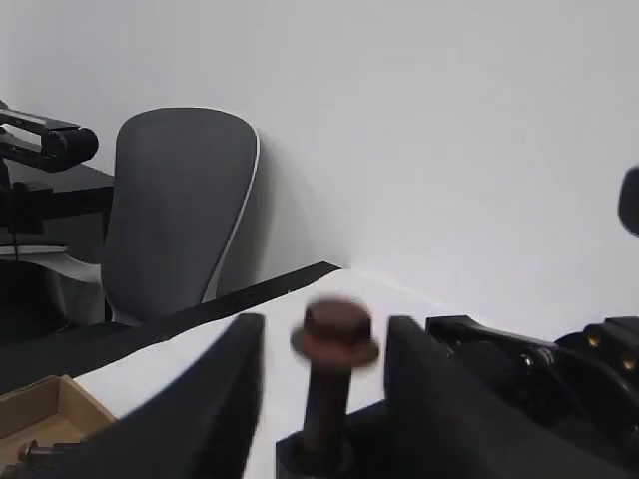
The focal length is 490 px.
Prompt: Tell me how far into the scene the bolt near (337, 332) sits, measured from the camera.
Response: 101 mm.

Prompt: Judging by depth only, is pixel (112, 71) nearer to the viewer than the grey chair near (180, 210)?
Response: No.

Prompt: Distance of pixel (11, 161) from the lens?
Response: 1195 mm.

